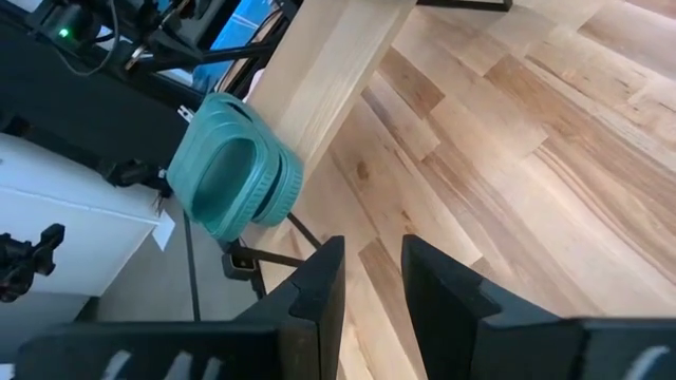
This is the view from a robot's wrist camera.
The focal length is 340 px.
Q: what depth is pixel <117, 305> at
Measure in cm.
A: 305.3
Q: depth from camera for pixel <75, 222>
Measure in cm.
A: 277.0
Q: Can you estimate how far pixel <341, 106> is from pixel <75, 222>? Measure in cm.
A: 329.4
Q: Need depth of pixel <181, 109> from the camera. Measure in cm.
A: 78.9
